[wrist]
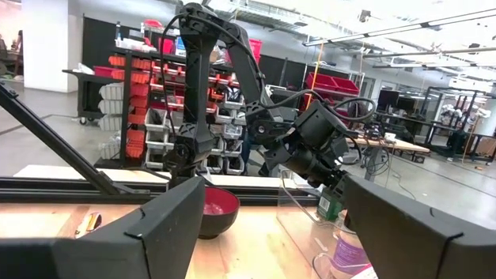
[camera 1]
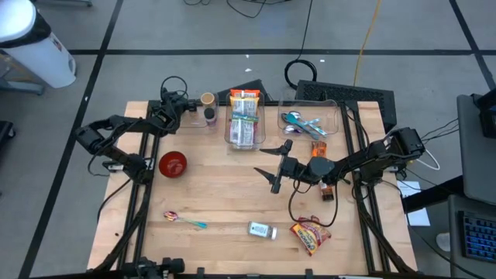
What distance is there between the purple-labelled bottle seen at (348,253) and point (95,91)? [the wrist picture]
They're about 3.79 meters apart.
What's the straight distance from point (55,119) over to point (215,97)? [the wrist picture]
Roughly 2.93 meters in a straight line.
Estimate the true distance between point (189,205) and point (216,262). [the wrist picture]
About 0.37 meters, straight-line.
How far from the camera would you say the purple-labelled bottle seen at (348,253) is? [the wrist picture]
Maybe 0.39 meters.
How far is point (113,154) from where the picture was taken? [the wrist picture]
About 2.57 meters.
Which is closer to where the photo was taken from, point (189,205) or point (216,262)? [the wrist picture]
Point (189,205), I think.
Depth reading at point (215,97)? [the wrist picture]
It's roughly 2.12 meters from the lens.
